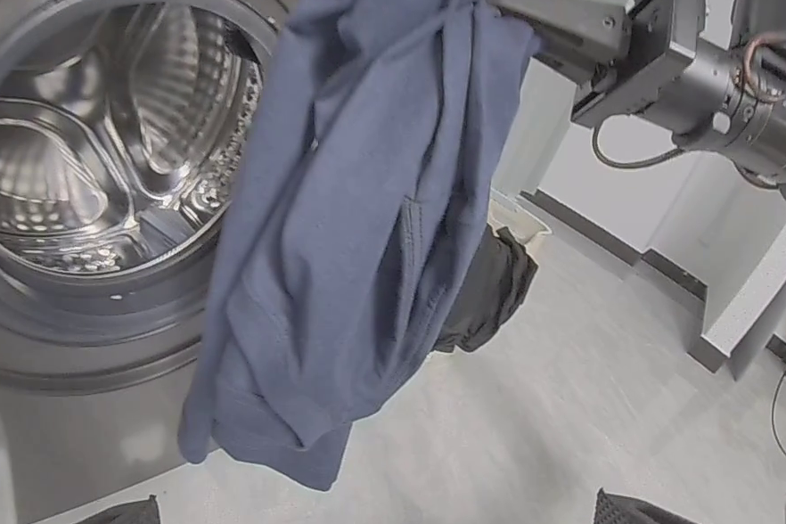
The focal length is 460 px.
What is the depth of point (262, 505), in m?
0.628
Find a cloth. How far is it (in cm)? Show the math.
Position in the image: (353, 223)
Edge pixels: (239, 171), (479, 241)
Apparent size = sqrt((479 - 239)**2 + (241 - 171)**2) = 250 px
Real size ~ 12.3 cm
Depth = focal length * real size / apparent size = 460 * 12.3 / 250 = 22.6 cm
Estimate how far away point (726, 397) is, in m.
1.450
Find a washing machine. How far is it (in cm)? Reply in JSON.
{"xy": [85, 70], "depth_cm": 49.7}
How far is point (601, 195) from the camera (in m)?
2.366
